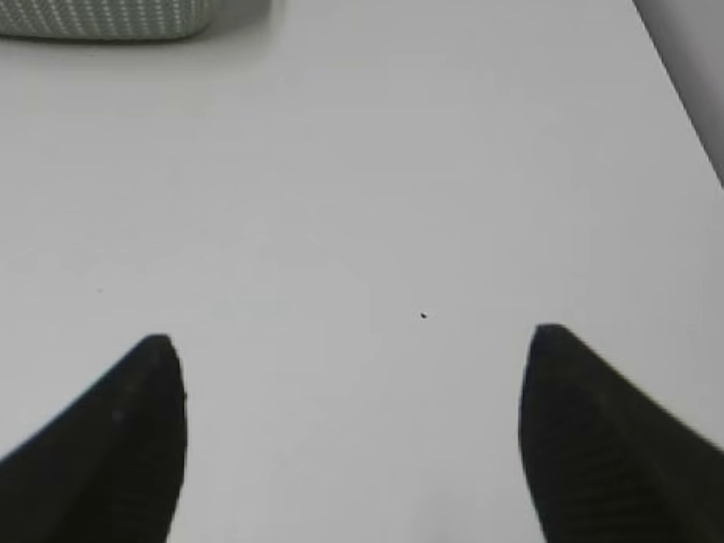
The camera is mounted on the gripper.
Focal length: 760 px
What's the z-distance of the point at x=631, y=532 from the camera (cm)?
8.3 cm
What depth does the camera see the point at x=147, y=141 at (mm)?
458 mm
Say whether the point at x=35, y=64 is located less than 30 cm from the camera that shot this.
no
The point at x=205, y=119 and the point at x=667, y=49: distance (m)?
0.342 m
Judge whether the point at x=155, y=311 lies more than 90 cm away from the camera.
no
